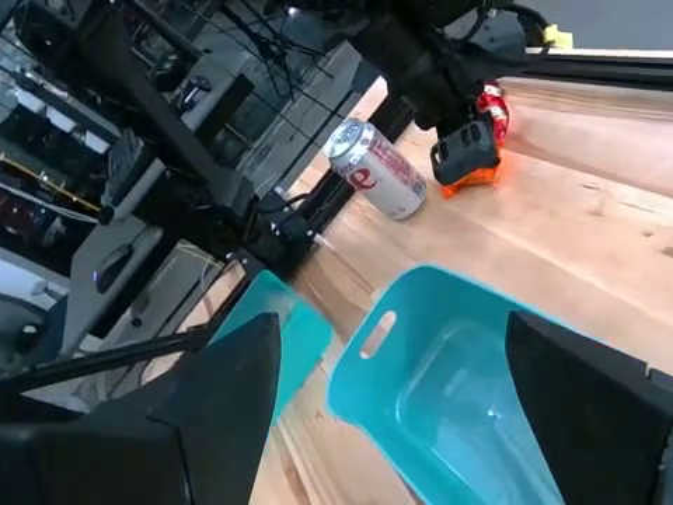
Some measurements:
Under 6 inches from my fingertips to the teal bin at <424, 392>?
no
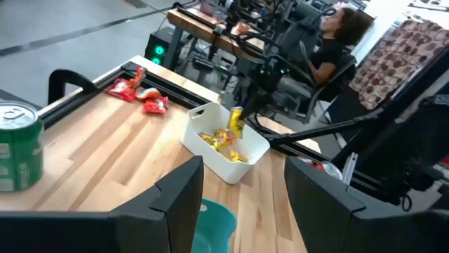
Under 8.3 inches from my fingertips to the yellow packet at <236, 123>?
no
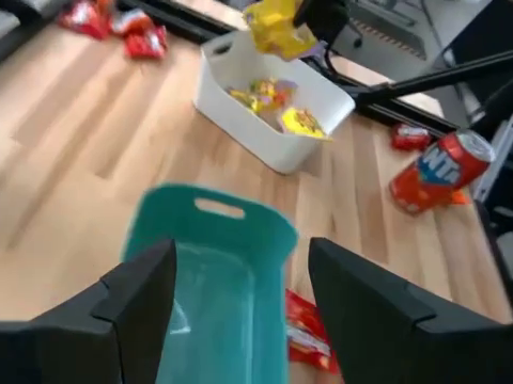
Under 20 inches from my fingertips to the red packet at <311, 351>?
yes
